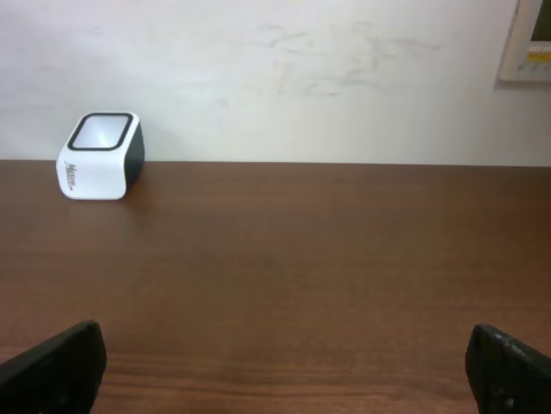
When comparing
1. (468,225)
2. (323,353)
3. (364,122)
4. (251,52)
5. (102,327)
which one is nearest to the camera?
(323,353)

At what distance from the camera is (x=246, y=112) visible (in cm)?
59.6

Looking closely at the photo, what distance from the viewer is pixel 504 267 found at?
1.289 feet

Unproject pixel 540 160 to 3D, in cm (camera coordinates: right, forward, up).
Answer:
(45.9, 63.0, 8.1)

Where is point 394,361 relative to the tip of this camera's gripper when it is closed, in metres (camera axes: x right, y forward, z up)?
(0.091, 0.194, -0.087)

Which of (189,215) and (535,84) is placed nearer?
(189,215)

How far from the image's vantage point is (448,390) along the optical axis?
10.54 inches

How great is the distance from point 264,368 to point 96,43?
51.6 centimetres

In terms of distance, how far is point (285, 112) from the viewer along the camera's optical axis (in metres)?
0.59

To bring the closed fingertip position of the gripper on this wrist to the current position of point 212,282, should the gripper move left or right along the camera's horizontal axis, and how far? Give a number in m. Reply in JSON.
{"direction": "left", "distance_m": 0.063}

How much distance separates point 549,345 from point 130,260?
0.40 metres

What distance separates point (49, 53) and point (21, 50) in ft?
0.14

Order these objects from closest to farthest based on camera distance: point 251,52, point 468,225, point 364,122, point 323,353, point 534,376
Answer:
point 534,376
point 323,353
point 468,225
point 251,52
point 364,122

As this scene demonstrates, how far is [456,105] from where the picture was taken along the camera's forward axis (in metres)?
0.58

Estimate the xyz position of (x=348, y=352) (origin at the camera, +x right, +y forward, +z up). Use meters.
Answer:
(0.058, 0.296, -0.116)

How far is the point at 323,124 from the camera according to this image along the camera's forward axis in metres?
0.60

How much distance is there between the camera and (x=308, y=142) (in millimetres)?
619

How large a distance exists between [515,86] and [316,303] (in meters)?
0.49

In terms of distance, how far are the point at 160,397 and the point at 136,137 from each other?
382mm

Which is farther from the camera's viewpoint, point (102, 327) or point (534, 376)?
point (102, 327)

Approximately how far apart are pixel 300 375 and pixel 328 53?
44.9cm

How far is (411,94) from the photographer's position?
57.7 centimetres

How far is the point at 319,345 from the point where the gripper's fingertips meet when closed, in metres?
0.22

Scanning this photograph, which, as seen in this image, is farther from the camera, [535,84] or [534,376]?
[535,84]

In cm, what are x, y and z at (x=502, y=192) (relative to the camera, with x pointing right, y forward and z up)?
(33.9, 54.6, 2.1)

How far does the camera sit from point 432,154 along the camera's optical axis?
62.7 cm

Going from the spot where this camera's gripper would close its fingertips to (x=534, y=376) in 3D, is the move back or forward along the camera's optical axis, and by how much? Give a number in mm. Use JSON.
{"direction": "back", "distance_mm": 26}
